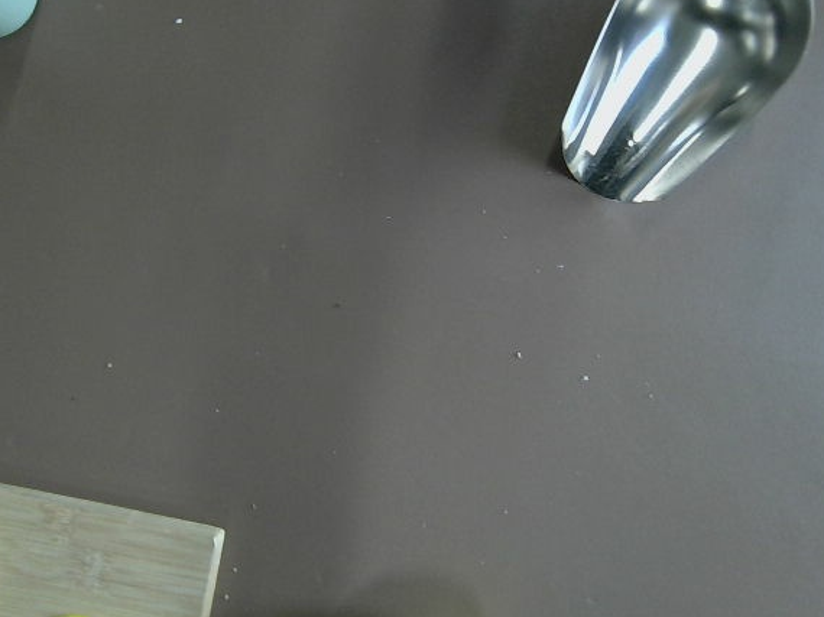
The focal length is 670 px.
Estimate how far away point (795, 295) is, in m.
0.38
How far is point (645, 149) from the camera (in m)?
0.36
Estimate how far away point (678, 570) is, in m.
0.38
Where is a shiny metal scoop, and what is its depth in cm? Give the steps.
Position in the image: (706, 33)
Opposite edges: (611, 13), (768, 99)
Size in pixels = √((768 − 611)² + (99 − 13)²) = 179 px
True size ≈ 9.4 cm
Depth = focal length × true size ÷ size in pixels = 670 × 9.4 ÷ 179 = 35.2 cm
